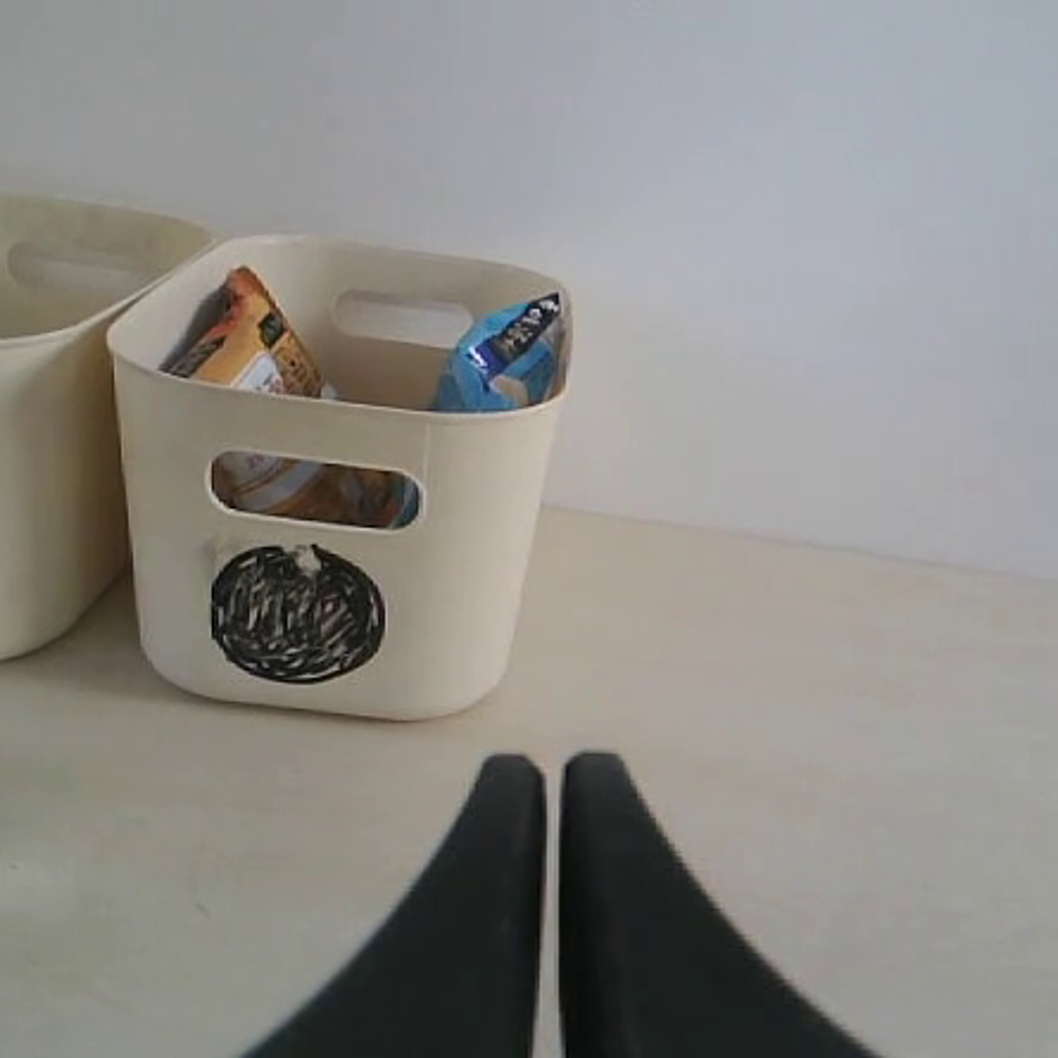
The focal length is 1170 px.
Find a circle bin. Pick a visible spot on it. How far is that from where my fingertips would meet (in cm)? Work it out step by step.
Where the fingertips would meet: pixel (563, 832), depth ≈ 12.0 cm
Circle bin: pixel (417, 600), depth ≈ 45.4 cm
Ahead = object depth - fingertip depth = 45.4 - 12.0 = 33.4 cm
Right of the fingertips ≈ -5.8 cm
Down from the fingertips ≈ -0.1 cm
Distance = sqrt(ahead^2 + right^2 + down^2) = sqrt(33.4^2 + (-5.8)^2 + (-0.1)^2) = 33.9 cm
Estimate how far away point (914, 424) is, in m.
0.665
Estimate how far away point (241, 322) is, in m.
0.539
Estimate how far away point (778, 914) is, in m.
0.415
